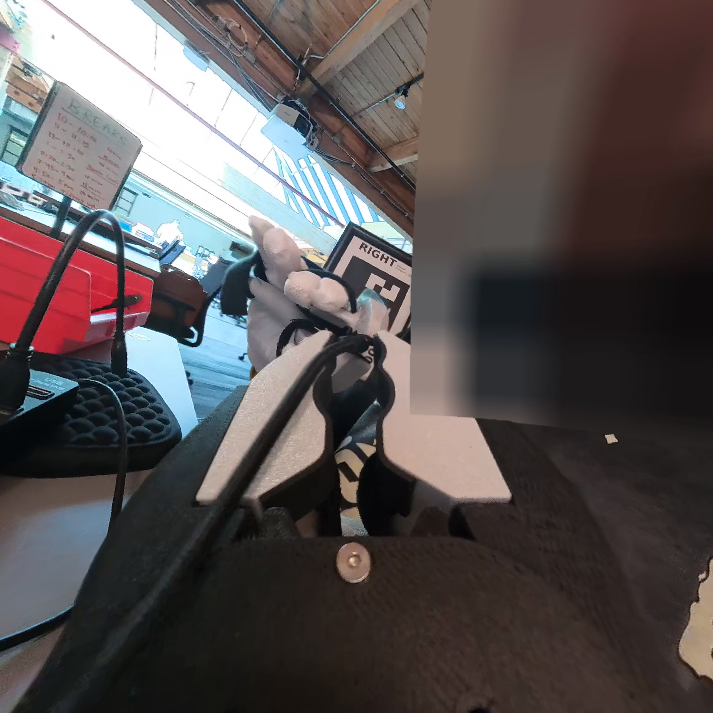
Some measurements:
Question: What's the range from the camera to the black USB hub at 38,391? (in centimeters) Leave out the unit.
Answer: 19.7

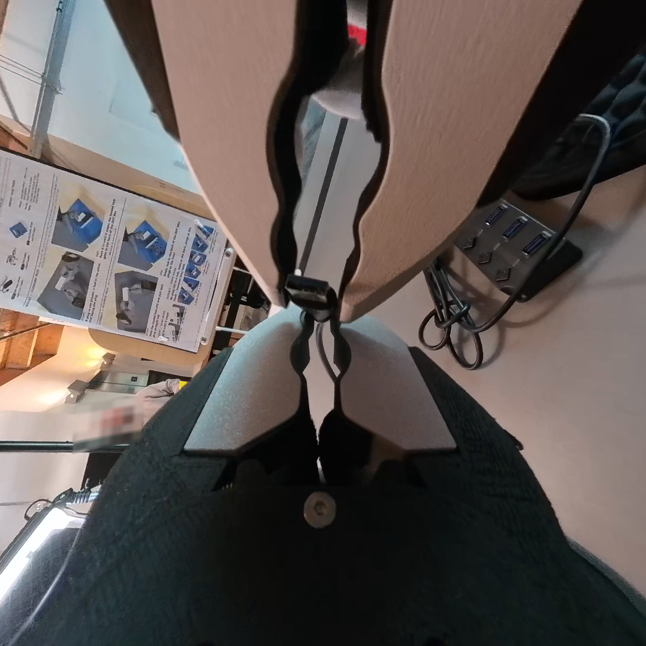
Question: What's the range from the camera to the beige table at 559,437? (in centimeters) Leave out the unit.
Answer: 16.2

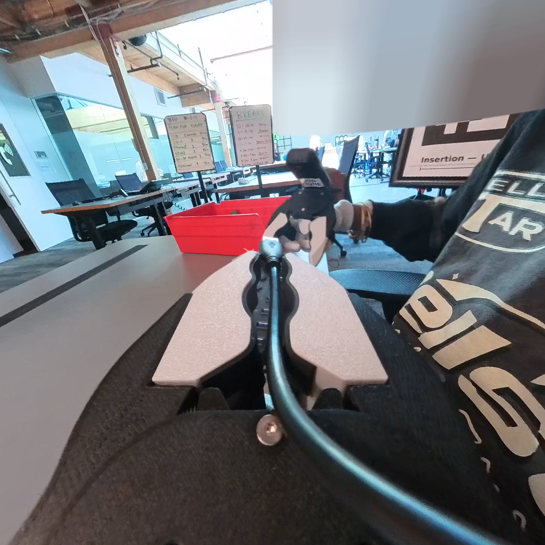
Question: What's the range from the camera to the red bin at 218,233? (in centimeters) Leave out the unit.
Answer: 53.8

